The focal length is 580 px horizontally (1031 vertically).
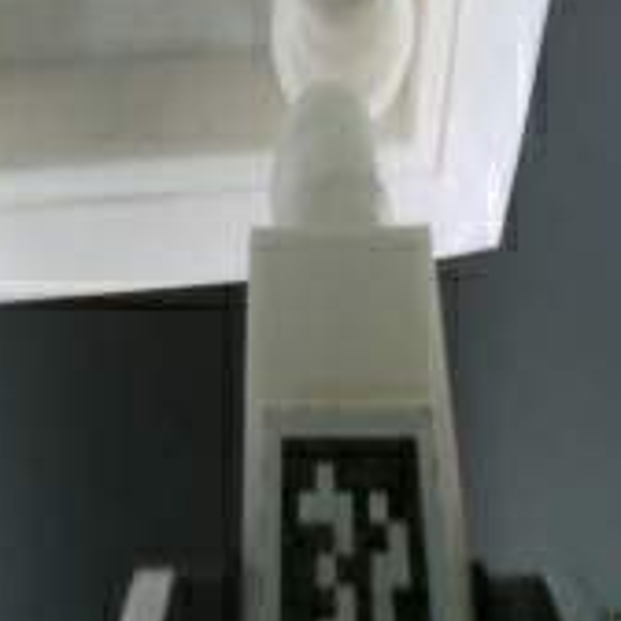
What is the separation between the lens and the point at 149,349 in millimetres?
234

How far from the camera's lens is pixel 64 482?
0.275 meters

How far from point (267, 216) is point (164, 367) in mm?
96

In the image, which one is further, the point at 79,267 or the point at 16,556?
the point at 16,556

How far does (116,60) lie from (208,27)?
0.027 metres

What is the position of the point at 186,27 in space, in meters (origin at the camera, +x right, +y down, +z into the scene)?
(-0.035, -0.045, 0.165)

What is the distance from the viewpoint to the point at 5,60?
0.168 meters

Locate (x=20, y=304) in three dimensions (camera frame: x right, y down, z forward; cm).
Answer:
(-10.8, -0.1, 22.0)

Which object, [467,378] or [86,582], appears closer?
[467,378]

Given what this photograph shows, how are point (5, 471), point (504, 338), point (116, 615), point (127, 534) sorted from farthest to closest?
point (116, 615) > point (127, 534) > point (5, 471) > point (504, 338)

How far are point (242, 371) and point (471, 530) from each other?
14.4cm

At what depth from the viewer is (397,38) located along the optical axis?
0.459 ft

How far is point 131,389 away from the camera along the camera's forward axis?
0.245 meters

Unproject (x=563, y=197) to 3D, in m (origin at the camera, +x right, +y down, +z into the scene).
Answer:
(0.090, -0.022, 0.206)

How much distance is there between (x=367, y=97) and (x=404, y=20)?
0.052 feet

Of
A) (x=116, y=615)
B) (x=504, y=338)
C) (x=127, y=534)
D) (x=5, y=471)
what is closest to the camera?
(x=504, y=338)

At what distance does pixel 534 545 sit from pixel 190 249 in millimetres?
237

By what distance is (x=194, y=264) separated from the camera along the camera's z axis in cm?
16.9

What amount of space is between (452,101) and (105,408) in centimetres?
17.0

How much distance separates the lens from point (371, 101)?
0.148 m

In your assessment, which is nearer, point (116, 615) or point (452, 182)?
point (452, 182)

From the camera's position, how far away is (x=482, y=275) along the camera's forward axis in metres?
0.223

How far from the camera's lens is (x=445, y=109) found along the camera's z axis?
5.86 inches
